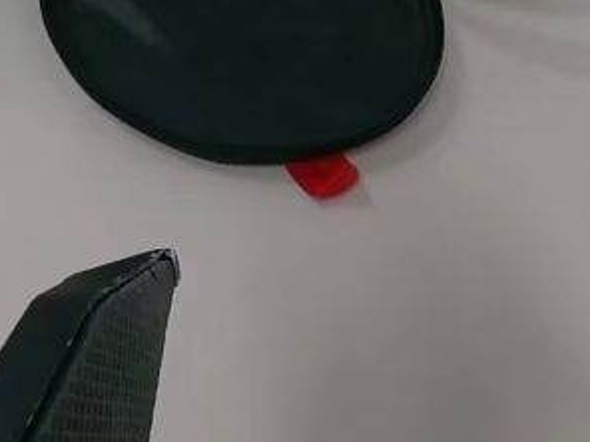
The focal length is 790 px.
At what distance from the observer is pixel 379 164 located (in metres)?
0.285

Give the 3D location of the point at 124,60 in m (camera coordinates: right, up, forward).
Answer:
(-0.059, 0.056, 0.278)

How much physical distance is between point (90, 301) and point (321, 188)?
196mm

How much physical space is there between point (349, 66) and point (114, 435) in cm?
22.7

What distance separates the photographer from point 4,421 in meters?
0.065

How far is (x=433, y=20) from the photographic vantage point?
0.310m

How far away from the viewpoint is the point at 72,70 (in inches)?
10.98

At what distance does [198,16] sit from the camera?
289 mm

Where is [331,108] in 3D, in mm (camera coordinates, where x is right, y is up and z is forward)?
(14, 40, 281)

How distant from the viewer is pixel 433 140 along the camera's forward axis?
0.295 metres

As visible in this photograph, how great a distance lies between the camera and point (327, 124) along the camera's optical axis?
278 mm

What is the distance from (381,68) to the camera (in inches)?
11.55

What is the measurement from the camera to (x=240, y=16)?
29.2 centimetres

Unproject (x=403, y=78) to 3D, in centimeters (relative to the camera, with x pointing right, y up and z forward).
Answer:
(4.1, 5.4, 29.4)
